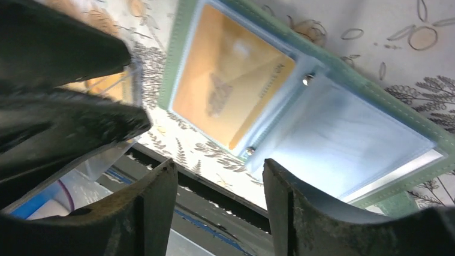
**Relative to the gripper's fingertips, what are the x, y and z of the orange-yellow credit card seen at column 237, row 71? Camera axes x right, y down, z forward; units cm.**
(1.0, -5.2, -0.6)

